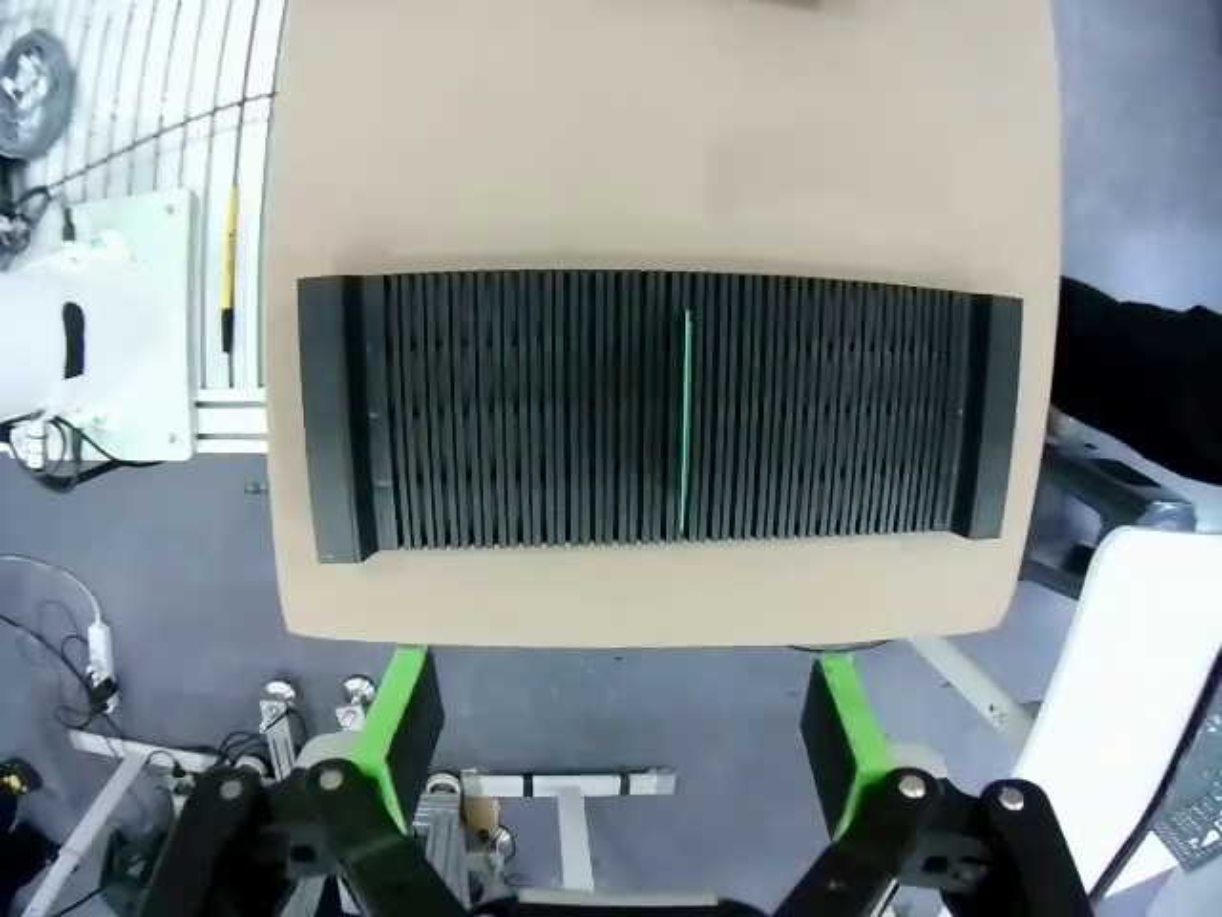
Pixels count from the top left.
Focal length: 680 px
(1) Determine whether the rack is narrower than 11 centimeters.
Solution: No
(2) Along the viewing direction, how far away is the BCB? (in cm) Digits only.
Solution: 43.6
